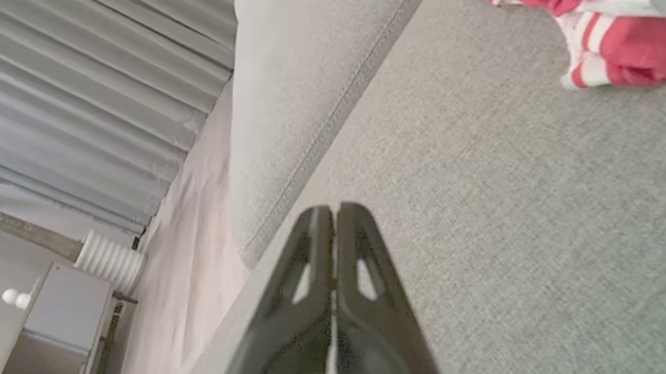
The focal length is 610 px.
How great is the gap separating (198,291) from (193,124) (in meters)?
1.89

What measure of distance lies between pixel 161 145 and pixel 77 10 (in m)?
0.94

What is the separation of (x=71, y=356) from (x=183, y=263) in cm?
69.0

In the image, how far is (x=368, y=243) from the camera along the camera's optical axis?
0.305ft

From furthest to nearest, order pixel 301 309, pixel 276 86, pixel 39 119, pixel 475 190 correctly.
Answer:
1. pixel 39 119
2. pixel 276 86
3. pixel 475 190
4. pixel 301 309

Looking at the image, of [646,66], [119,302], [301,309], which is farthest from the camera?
[119,302]

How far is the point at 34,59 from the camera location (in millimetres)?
3534

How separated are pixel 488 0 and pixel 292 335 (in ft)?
0.88

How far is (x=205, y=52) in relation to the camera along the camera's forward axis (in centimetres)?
363.5

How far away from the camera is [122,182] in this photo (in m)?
3.95

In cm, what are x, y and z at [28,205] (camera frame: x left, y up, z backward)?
(191.5, -11.6, -378.8)

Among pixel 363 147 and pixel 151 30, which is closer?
pixel 363 147

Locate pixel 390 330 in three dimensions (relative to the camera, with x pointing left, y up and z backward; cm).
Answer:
(-0.7, -1.7, -7.4)

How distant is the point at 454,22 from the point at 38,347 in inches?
110.72

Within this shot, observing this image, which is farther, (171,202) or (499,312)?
(171,202)

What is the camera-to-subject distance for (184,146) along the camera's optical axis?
12.755 ft

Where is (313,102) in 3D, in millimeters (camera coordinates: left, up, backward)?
(21, 88, -626)

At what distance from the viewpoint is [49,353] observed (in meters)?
2.68

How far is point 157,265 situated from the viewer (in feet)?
10.09

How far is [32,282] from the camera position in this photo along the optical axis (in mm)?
3260

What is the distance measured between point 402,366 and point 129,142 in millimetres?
3993

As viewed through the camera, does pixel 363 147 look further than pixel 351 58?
No

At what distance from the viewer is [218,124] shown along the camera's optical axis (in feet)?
10.78
